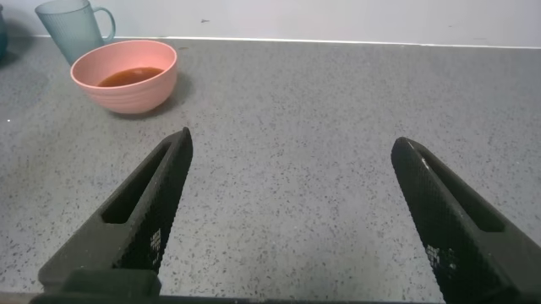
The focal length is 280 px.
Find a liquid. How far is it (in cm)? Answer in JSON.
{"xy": [130, 76], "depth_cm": 45.6}
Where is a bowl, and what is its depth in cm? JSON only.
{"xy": [132, 98], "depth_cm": 37.8}
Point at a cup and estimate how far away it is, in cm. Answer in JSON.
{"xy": [66, 15], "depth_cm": 43.3}
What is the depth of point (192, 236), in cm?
28.1
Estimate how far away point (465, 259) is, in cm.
7.5
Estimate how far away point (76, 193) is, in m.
0.32
